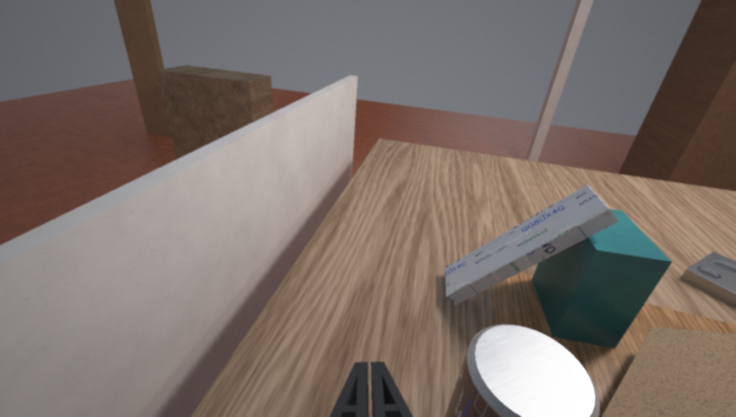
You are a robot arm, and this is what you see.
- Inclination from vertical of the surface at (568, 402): 90°
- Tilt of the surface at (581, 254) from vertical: 0°
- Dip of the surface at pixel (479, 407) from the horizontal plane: 90°
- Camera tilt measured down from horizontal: 30°
